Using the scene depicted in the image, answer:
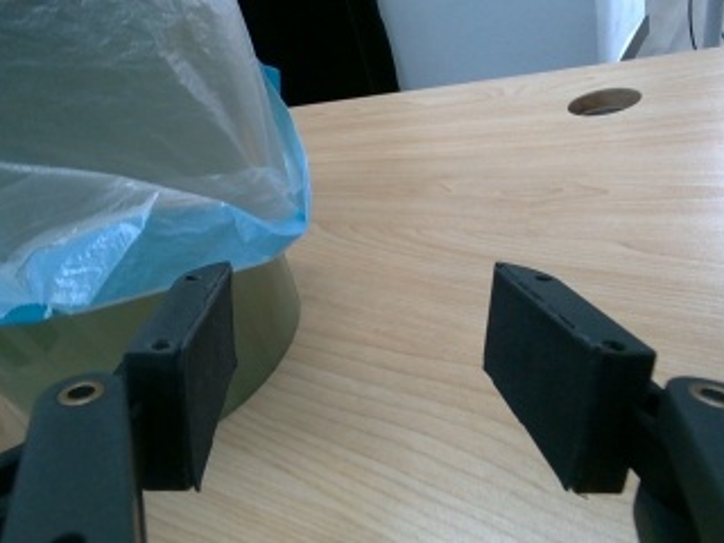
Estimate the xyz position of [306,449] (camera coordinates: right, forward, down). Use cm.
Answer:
(-2.5, 21.5, 7.8)

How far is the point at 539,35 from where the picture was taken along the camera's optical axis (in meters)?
1.663

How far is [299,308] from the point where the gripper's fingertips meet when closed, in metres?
0.182

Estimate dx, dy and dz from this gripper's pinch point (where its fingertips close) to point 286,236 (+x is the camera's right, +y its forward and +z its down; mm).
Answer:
(-27, 67, -19)

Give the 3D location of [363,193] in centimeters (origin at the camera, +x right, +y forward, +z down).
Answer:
(0.0, 39.3, -6.2)

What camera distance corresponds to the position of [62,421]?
0.060 metres

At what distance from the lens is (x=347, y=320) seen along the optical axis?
27.6 centimetres

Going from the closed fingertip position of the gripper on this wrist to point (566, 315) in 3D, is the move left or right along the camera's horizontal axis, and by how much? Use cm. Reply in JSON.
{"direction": "right", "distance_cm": 3.5}

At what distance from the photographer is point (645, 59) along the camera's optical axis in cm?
43.5

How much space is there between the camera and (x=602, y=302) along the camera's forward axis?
234 millimetres

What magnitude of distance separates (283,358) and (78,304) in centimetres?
13.9

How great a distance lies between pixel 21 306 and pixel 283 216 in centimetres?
9.5

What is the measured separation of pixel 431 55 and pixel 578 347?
1.998 metres

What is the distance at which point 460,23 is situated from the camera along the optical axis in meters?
1.755

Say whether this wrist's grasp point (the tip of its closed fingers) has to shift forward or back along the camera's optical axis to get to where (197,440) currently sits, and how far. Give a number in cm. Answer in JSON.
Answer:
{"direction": "back", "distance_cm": 3.5}

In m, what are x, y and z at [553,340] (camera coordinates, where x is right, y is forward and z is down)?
(0.031, 0.083, 0.011)

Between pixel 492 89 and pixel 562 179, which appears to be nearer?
pixel 562 179

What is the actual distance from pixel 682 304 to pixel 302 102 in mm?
1560

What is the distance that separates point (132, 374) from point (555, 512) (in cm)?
15.2

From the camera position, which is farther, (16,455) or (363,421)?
(363,421)

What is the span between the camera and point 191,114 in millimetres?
169

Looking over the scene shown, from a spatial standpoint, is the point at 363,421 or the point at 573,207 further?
the point at 573,207

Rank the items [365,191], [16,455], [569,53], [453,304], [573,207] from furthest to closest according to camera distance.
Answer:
1. [569,53]
2. [365,191]
3. [573,207]
4. [453,304]
5. [16,455]

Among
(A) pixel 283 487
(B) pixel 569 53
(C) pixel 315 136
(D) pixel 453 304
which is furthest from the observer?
(B) pixel 569 53

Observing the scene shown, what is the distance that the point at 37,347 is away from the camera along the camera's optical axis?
0.600 feet

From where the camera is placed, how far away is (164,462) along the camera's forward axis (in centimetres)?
7.4

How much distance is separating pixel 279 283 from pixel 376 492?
116mm
